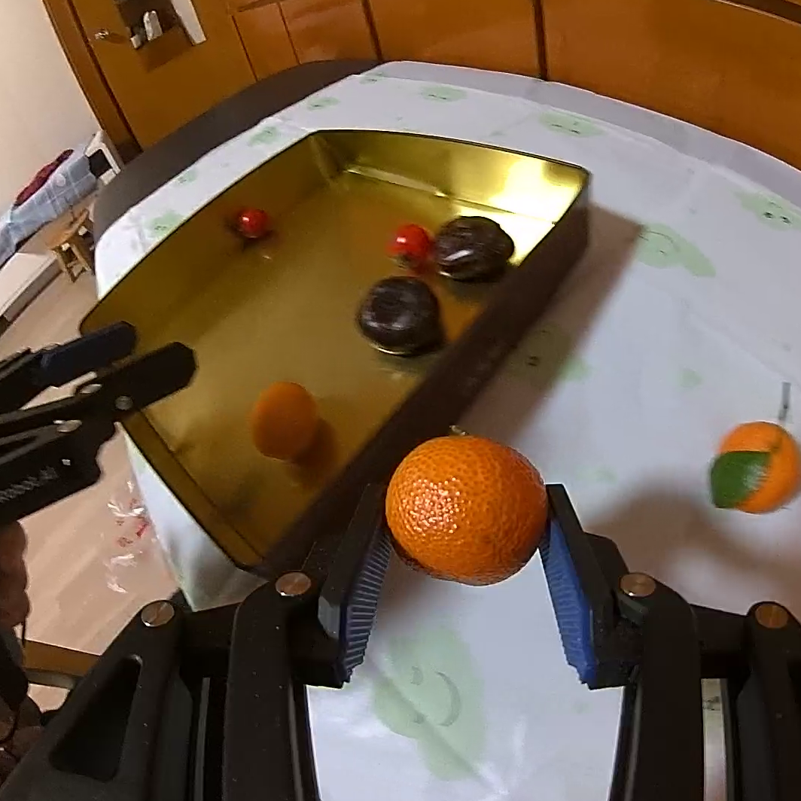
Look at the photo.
If an editor dragged the two together until they overlapped, respecting occlusion by depth, which of the leaf or the orange at (x=467, y=504) would stay fully visible?
the orange
Swiping on a touchscreen showing this image from the orange at (x=467, y=504) straight over to the leaf, would the swipe go left or right?
right
Would a small pan to the right move the leaf closer to the edge of the picture?
no
Suppose we store range-from-camera for the orange at (x=467, y=504) and the leaf. Which gets the maximum of the two ranges, the leaf or the orange at (x=467, y=504)?
the leaf
Suppose the photo is turned upside down. Does the leaf end up nearer the bottom than the red tomato at (x=412, y=242)?
no
Where, right or left, would the gold metal tray at (x=266, y=311) be in a left-right mirrored copy of the picture?
right
